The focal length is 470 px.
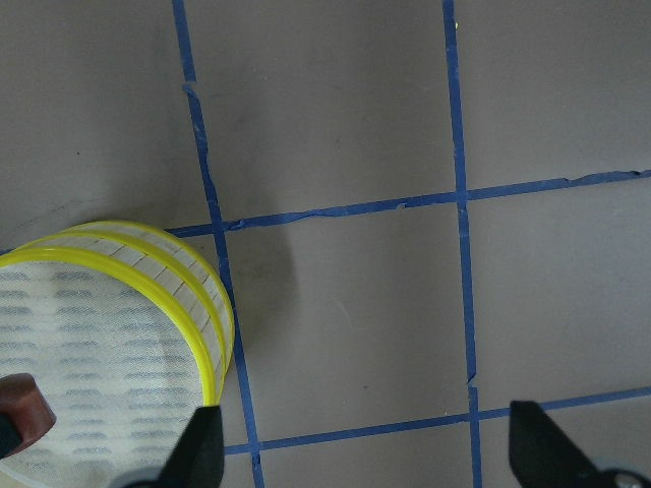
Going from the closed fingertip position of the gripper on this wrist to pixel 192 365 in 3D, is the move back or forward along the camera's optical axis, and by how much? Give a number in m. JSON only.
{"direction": "forward", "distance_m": 0.226}

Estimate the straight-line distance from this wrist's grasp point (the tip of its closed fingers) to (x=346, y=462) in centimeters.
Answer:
39.6

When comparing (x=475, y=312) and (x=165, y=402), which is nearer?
(x=165, y=402)

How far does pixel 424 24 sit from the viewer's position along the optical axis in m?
0.423

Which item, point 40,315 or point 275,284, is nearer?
point 40,315

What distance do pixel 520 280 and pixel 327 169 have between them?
226 mm

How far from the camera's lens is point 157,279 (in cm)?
35.5

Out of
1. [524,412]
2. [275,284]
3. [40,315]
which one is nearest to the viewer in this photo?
[524,412]

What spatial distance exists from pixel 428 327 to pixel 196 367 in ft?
0.764

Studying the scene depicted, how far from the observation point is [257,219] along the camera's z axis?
45.2cm

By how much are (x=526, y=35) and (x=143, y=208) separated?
39.0cm

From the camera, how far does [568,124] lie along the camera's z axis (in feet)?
1.469

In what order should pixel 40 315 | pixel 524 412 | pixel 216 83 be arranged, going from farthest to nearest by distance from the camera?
pixel 216 83
pixel 40 315
pixel 524 412

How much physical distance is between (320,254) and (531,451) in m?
0.342

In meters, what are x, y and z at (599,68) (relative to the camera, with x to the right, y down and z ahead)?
(0.251, -0.161, 0.438)

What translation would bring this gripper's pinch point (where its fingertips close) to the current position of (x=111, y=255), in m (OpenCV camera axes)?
(-0.173, -0.049, 0.187)

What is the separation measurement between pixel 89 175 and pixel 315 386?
304 millimetres

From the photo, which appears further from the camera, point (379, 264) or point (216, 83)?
point (379, 264)

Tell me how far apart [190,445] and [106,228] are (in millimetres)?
334

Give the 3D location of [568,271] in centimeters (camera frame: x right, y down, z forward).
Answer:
(24.1, 3.2, 47.9)

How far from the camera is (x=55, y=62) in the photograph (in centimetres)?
41.4

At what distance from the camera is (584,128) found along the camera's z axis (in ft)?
1.474

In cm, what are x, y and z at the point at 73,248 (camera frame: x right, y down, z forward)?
(-18.5, 0.6, 33.7)

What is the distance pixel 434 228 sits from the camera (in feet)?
1.518

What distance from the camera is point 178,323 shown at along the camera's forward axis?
340mm

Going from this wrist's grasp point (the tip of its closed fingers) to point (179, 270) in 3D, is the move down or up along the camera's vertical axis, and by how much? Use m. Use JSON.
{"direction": "up", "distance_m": 0.035}

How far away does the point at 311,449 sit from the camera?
507mm
